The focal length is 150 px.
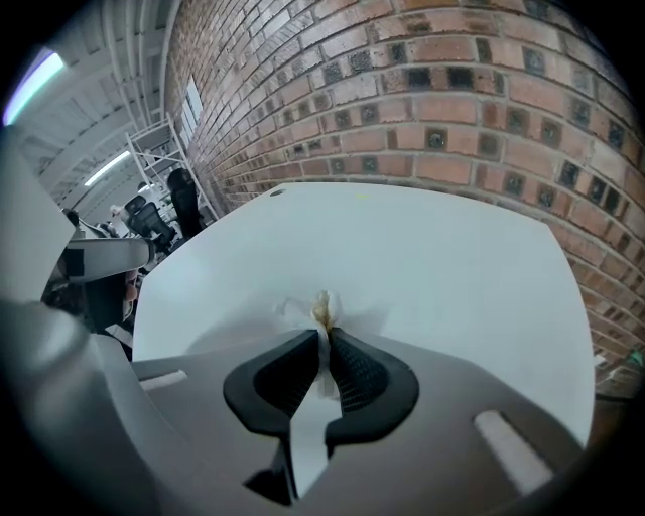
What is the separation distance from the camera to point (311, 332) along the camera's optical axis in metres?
0.10

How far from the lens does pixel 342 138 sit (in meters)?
0.34

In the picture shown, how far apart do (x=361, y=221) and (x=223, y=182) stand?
4.449 feet

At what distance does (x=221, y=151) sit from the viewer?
77.9 centimetres

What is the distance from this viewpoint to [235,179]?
893mm

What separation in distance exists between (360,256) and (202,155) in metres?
1.76

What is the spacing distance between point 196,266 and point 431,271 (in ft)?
1.33

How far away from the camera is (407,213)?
23.3cm

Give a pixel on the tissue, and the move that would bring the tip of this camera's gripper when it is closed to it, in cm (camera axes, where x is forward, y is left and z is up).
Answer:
(324, 308), offset (0.4, -0.7, 1.1)

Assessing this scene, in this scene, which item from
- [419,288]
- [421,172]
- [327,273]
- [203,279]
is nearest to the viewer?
[419,288]

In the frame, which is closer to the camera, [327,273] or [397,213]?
[327,273]

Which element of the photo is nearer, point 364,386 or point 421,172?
point 364,386

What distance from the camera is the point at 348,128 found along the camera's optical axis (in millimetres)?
309

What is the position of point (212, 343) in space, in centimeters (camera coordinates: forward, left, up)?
(13.7, 12.9, -10.4)

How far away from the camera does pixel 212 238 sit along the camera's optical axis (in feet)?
1.13

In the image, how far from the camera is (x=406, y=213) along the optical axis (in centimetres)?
23.4

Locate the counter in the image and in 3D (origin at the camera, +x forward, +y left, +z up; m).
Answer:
[455,263], at (0.142, -0.151, -0.012)

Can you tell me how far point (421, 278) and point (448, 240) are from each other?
0.08m

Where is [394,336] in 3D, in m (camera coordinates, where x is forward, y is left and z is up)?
(0.110, -0.059, -0.069)
